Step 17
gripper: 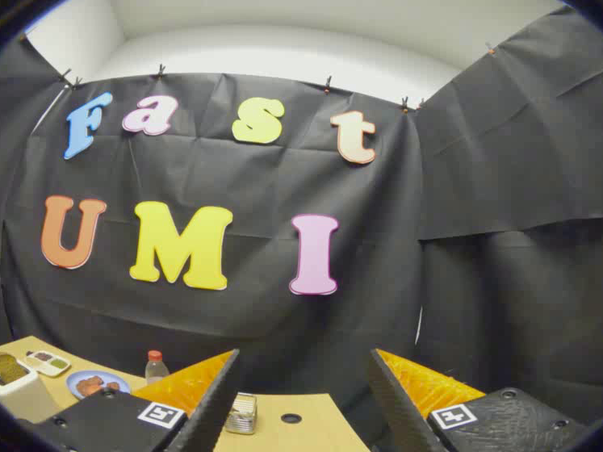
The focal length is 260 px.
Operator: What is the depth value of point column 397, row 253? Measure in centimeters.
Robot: 92.3cm
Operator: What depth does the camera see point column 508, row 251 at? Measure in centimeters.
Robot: 53.4cm
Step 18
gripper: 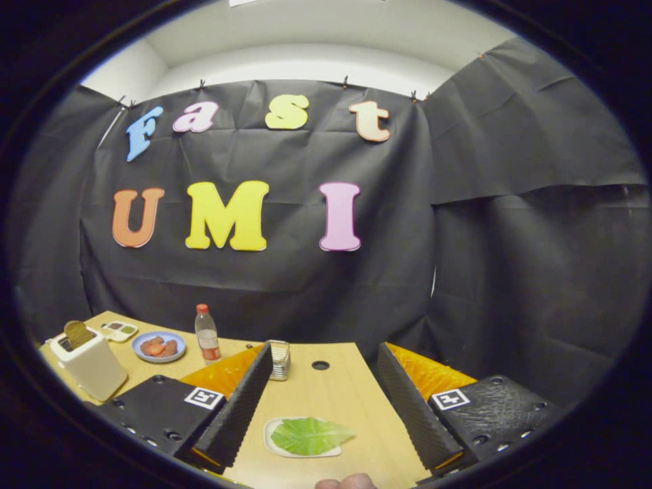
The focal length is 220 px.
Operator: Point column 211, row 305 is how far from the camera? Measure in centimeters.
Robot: 79.9cm
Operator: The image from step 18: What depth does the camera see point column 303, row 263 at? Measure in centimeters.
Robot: 85.7cm
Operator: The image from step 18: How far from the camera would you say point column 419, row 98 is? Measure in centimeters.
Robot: 87.2cm
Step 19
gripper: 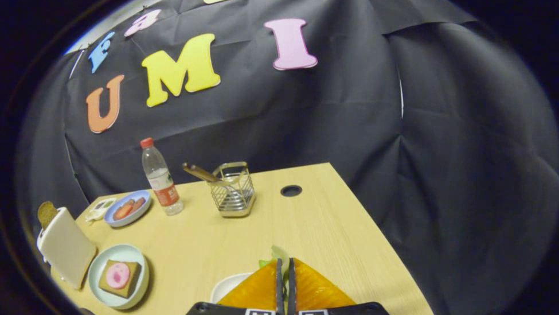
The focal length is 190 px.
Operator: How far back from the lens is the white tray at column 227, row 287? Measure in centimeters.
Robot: 19.0cm
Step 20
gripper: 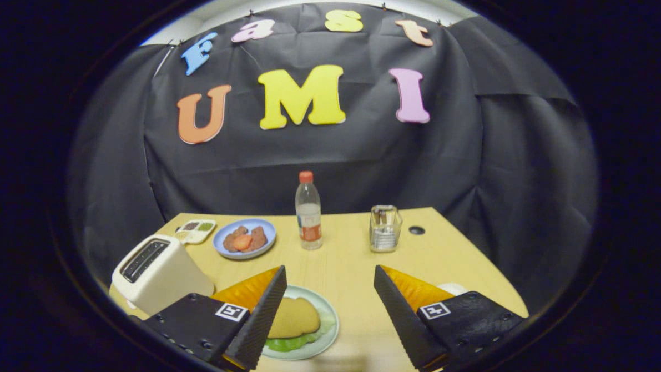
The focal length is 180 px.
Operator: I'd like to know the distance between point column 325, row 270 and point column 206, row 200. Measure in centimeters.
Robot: 73.1cm
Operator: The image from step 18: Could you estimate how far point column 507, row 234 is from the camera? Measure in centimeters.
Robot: 48.9cm
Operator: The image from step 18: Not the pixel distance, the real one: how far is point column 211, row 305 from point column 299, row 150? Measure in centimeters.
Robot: 84.6cm
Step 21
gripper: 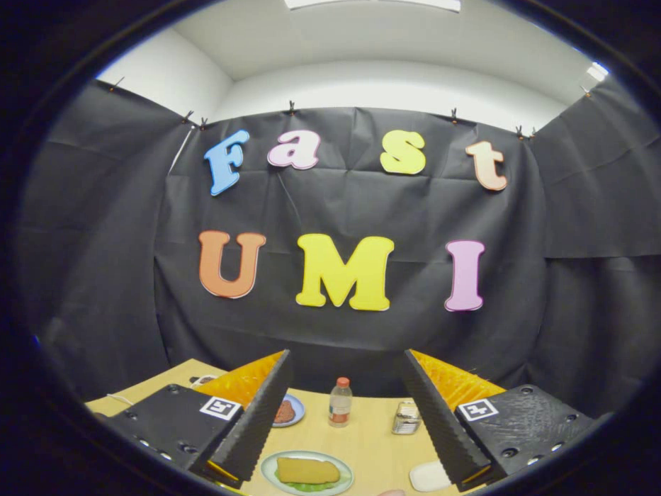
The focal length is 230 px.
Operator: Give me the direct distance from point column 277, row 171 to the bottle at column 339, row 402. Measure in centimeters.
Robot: 100.7cm
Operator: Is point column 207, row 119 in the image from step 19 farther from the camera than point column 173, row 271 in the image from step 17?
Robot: No
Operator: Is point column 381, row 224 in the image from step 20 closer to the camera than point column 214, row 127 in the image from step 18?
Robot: Yes
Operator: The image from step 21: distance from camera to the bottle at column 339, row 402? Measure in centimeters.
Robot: 45.9cm
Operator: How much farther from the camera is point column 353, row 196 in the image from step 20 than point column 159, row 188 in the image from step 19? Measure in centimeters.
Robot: 39.9cm
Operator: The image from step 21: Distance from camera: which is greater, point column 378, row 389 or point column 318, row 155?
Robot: Point column 318, row 155
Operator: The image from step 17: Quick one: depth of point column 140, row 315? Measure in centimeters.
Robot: 72.6cm
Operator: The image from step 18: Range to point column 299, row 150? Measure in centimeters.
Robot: 85.7cm
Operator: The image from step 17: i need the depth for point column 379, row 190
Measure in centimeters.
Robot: 96.7cm
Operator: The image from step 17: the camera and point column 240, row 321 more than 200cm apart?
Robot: No
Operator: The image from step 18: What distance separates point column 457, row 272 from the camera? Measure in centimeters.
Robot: 72.9cm
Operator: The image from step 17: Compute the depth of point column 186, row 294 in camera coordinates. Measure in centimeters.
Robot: 78.9cm
